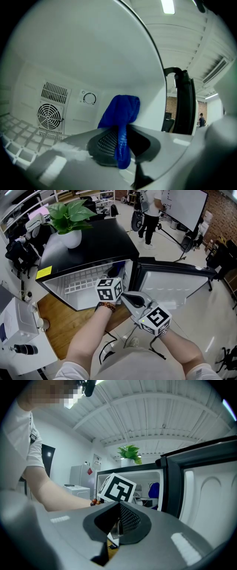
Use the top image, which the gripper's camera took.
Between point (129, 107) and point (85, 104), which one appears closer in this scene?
point (129, 107)

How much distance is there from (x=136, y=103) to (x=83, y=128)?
20.2cm

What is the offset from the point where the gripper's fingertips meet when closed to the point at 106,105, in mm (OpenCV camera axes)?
(-57, -23, 83)

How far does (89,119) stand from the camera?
7.27 inches

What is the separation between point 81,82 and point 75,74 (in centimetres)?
4.8

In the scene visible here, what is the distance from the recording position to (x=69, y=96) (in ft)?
0.477

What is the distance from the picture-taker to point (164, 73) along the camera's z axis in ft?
0.275

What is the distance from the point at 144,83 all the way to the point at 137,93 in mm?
27

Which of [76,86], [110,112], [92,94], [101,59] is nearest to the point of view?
[101,59]

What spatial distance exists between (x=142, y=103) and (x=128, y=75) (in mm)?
58

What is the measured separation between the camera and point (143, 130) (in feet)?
0.248

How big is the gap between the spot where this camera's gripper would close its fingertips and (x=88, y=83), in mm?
160

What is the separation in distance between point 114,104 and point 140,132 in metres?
0.068

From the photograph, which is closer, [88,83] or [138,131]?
[138,131]

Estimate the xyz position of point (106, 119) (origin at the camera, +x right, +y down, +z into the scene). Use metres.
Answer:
(-0.028, 0.043, 0.102)

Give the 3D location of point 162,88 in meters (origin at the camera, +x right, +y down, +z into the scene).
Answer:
(0.073, -0.014, 0.084)

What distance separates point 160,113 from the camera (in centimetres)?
7.7

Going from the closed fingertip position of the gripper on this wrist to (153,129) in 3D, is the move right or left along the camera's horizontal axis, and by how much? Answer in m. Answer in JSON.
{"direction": "right", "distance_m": 0.046}

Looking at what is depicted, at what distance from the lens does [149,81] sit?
8.4cm

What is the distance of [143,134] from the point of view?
0.061 meters

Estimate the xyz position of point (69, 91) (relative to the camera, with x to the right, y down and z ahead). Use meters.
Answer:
(-0.165, -0.015, 0.143)

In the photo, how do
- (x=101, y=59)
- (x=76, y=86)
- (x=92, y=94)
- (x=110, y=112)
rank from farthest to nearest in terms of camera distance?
(x=92, y=94), (x=76, y=86), (x=110, y=112), (x=101, y=59)

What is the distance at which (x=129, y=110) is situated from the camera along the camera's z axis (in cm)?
10.6

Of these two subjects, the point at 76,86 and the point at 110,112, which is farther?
the point at 76,86

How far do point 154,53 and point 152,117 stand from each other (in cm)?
9.0

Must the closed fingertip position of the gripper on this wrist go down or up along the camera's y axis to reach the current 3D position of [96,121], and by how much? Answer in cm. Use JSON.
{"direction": "down", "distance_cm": 4.4}

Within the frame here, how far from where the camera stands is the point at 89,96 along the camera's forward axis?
188 millimetres
